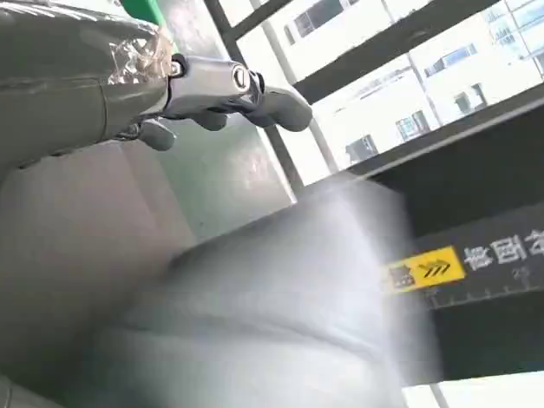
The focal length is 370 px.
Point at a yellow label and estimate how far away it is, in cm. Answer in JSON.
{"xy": [432, 268], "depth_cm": 22.9}
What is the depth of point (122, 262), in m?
0.291
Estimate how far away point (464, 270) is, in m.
0.221
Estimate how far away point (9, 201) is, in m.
0.237
